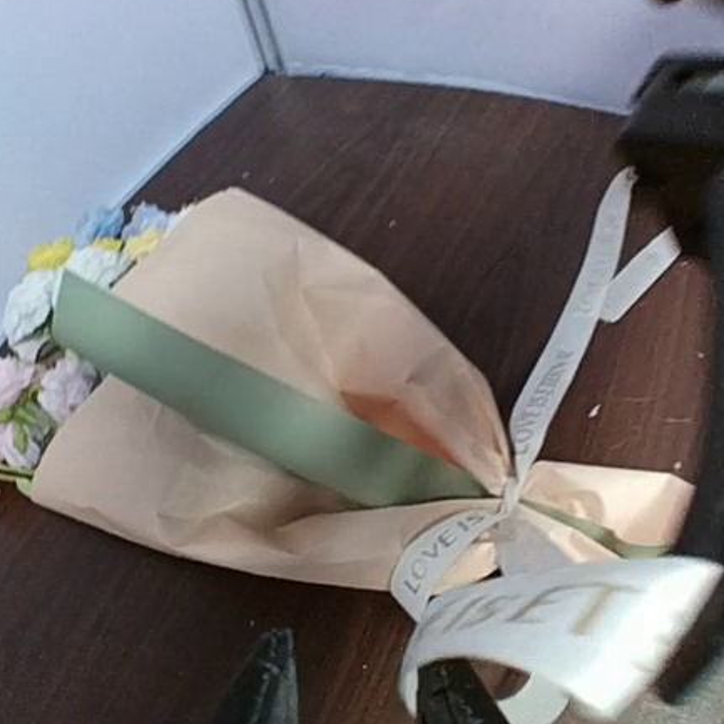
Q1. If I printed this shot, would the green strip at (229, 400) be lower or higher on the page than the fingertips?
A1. Higher

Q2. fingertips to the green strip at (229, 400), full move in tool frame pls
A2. Left 5.8cm; down 3.1cm; forward 16.1cm

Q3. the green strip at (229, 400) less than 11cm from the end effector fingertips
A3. No

